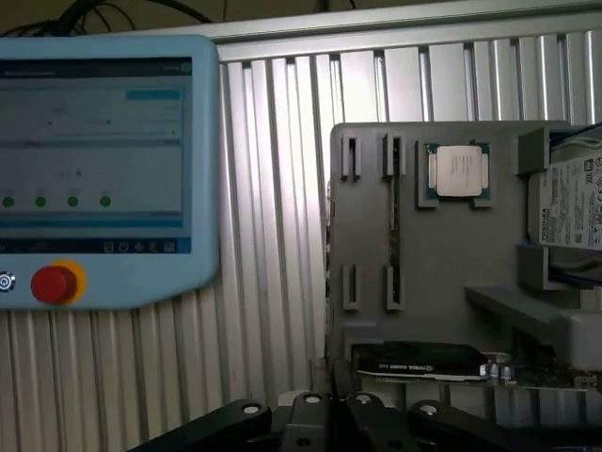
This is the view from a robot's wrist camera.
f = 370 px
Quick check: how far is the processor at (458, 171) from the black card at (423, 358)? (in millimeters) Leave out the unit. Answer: 154
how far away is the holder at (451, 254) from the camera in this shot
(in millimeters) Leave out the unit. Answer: 322
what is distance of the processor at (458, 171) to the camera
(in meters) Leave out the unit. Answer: 0.308
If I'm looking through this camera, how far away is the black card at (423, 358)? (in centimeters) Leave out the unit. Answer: 26.0
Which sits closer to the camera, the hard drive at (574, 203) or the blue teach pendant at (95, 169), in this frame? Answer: hard drive
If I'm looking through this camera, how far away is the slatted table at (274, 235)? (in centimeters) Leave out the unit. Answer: 33.8
